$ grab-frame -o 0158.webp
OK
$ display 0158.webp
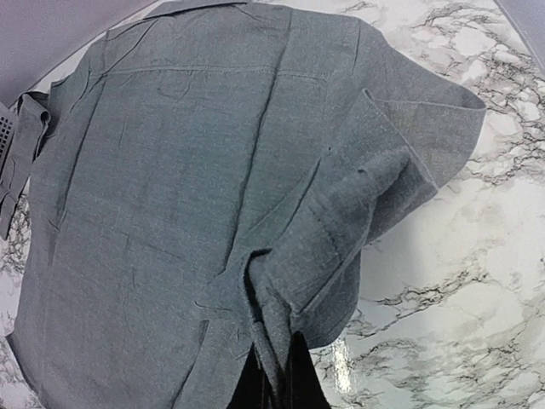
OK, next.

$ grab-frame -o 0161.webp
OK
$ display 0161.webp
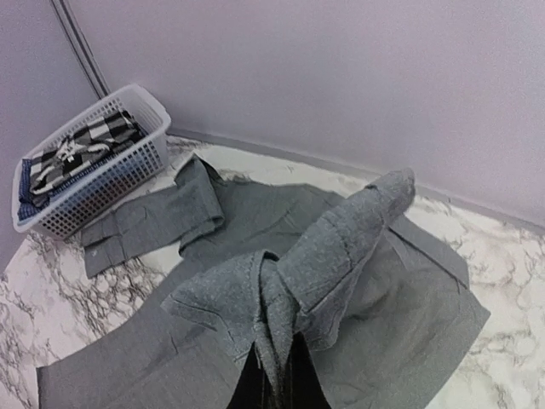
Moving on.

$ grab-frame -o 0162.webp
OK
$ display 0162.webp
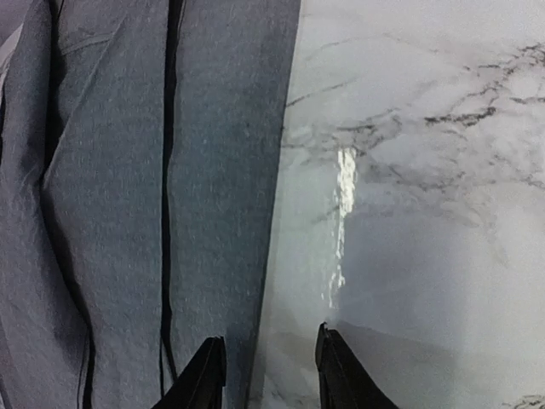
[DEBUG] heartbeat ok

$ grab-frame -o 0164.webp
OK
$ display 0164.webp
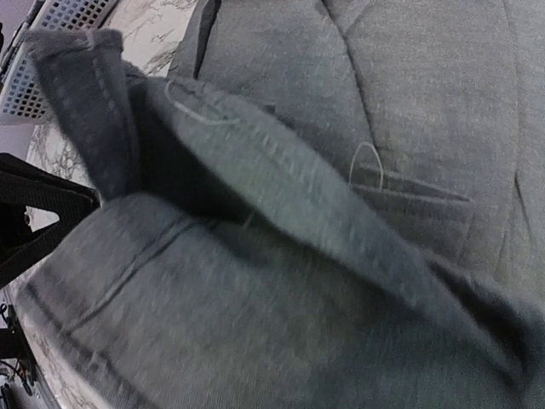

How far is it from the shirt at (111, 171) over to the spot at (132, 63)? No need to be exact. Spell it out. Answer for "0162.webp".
Six centimetres
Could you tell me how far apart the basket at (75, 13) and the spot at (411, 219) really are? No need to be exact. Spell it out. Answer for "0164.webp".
Forty-seven centimetres
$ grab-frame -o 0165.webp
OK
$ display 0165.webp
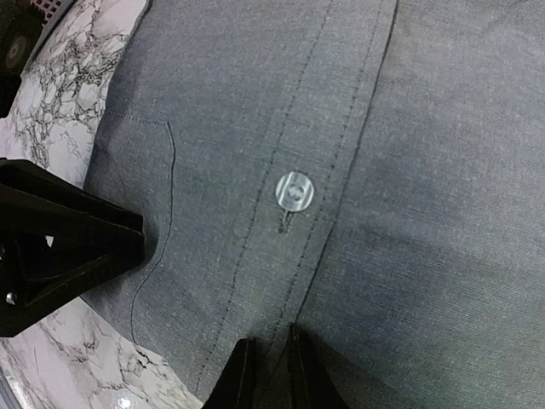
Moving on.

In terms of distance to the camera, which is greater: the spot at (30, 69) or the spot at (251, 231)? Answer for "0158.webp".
The spot at (30, 69)
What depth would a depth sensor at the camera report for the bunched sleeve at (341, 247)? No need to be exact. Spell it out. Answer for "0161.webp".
Eleven centimetres
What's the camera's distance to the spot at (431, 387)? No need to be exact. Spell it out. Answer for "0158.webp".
Nineteen centimetres
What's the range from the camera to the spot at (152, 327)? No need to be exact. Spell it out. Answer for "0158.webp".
Twenty-seven centimetres
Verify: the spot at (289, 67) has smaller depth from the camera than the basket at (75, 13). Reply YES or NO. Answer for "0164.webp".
YES
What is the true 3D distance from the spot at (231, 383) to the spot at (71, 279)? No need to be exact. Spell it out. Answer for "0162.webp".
Ten centimetres
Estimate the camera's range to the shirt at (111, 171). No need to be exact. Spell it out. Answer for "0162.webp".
Thirteen centimetres
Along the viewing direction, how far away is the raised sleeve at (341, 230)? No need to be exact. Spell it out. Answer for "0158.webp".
Eleven centimetres
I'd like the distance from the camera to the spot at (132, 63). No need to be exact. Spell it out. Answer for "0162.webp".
Fourteen centimetres
